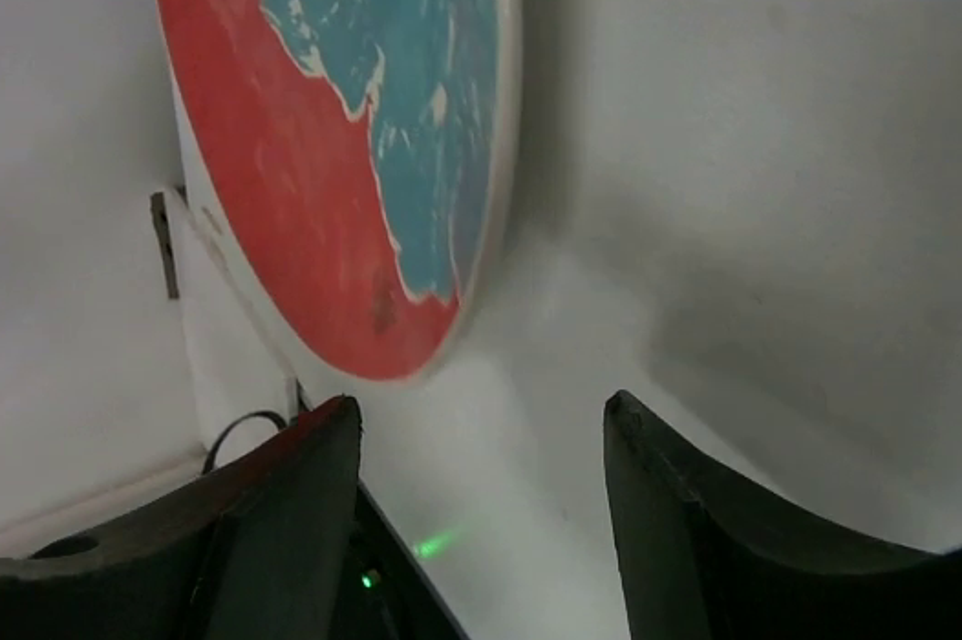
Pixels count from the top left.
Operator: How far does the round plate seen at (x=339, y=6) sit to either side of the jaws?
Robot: Left: 3.9 centimeters
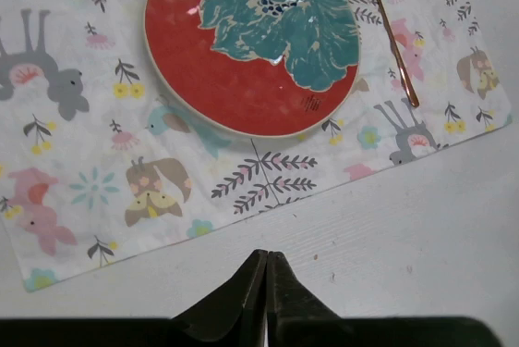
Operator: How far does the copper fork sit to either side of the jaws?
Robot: Right: 15.1 centimeters
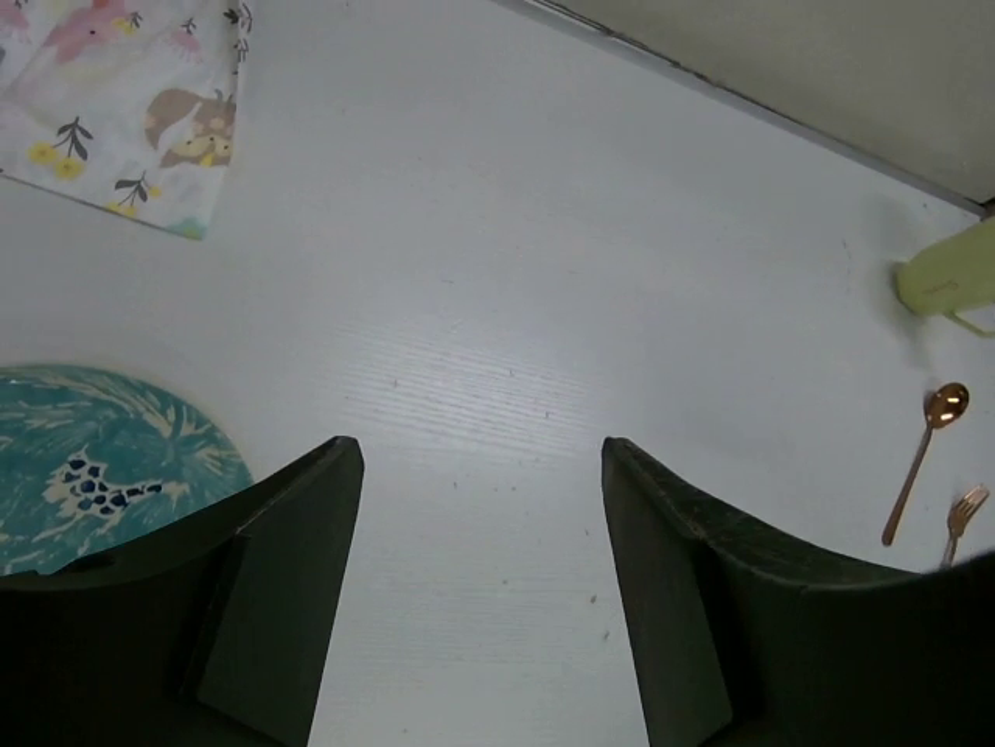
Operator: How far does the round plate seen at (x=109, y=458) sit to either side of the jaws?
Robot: Left: 20.5 centimeters
